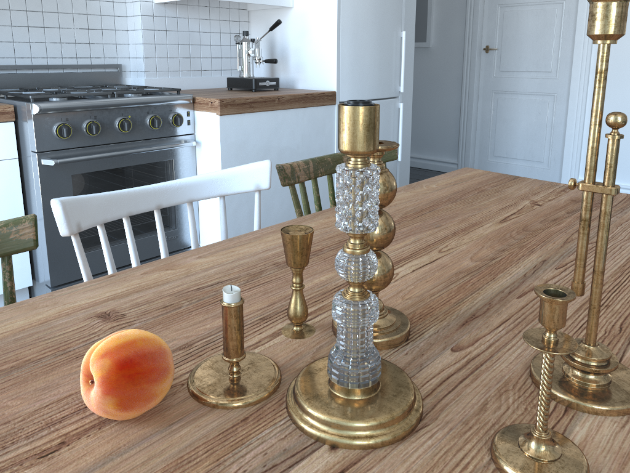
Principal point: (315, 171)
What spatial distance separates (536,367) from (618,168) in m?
4.05

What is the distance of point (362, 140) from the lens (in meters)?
0.48

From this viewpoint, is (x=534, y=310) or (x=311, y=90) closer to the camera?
(x=534, y=310)

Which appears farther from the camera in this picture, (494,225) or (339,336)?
(494,225)

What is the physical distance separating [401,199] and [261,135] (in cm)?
135

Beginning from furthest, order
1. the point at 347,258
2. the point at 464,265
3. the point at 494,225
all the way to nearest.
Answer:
the point at 494,225, the point at 464,265, the point at 347,258

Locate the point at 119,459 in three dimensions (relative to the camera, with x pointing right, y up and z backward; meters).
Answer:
(-0.17, -0.25, -0.48)

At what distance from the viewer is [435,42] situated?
497 centimetres

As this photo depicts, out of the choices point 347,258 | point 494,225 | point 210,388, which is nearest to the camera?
point 347,258

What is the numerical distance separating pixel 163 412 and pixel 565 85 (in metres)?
4.43

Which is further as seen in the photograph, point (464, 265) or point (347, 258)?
point (464, 265)

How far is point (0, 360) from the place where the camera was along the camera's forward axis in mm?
625

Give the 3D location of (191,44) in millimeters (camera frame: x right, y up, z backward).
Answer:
(-691, 712, -3021)

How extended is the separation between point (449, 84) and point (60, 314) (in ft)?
15.1

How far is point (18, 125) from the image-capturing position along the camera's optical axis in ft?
6.87

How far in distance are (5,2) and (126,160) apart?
95cm

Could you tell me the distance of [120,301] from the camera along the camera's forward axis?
2.54ft

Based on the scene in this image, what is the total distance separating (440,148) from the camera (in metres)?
5.10

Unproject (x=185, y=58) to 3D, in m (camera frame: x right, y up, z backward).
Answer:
(-0.72, 0.63, -3.01)

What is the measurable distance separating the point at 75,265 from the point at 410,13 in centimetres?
244

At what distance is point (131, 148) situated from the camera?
7.51 ft

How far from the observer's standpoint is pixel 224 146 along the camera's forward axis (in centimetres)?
242

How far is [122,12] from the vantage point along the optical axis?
2.85 meters
